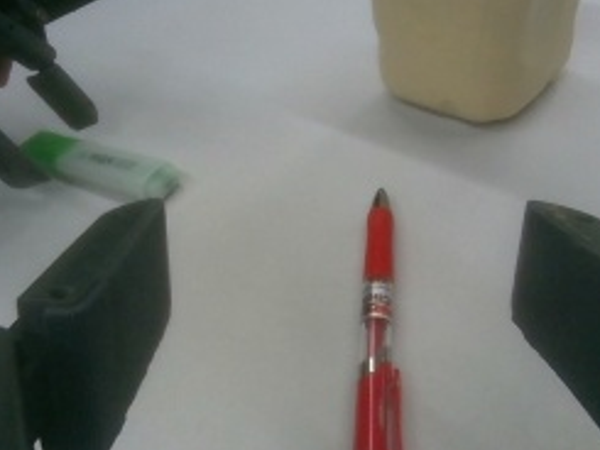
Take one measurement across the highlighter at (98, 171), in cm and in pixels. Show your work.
Actual span ≈ 2.5 cm
Opposite edges: (94, 190), (105, 148)
Apparent span = sqrt((105 - 94)^2 + (190 - 148)^2) = 43 px
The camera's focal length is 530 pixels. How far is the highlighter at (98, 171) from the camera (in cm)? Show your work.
Depth = focal length * actual span / apparent span = 530 * 2.5 / 43 = 30.8 cm
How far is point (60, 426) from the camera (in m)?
0.068
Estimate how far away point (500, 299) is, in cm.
20.1
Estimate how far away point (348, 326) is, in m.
0.205
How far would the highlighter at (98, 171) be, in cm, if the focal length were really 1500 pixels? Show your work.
Depth = focal length * actual span / apparent span = 1500 * 2.5 / 43 = 87.2 cm
